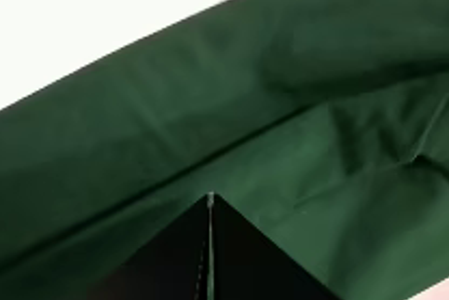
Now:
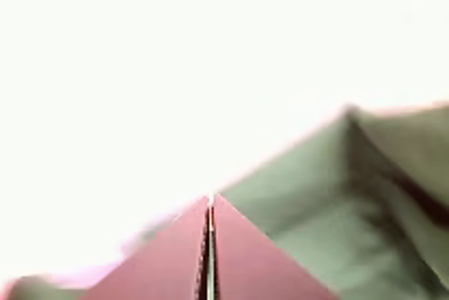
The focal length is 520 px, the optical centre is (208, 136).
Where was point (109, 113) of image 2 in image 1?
out of view
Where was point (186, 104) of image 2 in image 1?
out of view
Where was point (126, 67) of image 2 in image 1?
out of view
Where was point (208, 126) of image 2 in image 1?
out of view
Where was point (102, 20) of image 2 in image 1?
out of view
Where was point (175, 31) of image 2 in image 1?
out of view
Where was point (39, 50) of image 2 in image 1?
out of view
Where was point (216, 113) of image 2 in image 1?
out of view
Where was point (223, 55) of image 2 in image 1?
out of view
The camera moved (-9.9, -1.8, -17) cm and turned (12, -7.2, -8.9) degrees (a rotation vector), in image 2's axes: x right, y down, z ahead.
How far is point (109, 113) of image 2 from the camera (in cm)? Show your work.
Same point in image 1: out of view, so can't triangulate
Depth ≈ 34.1 cm
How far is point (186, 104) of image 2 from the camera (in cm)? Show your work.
Same point in image 1: out of view, so can't triangulate
Depth ≈ 35.1 cm
